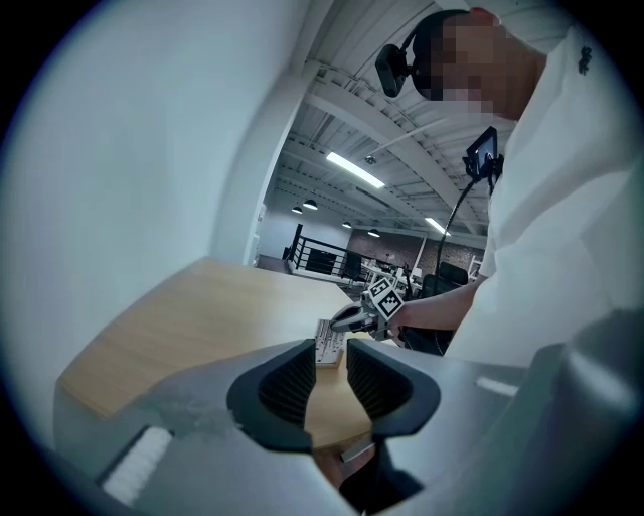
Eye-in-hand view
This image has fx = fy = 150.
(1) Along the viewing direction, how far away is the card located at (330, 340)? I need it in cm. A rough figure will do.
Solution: It's roughly 39 centimeters from the lens.
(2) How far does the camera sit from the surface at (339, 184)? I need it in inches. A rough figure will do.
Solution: Around 182 inches.
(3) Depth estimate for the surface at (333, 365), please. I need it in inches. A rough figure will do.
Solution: About 16 inches from the camera.
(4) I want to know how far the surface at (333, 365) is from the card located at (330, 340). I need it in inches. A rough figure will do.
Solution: Around 3 inches.
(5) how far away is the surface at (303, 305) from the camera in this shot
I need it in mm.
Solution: 723 millimeters.
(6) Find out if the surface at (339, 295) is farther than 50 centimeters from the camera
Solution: yes
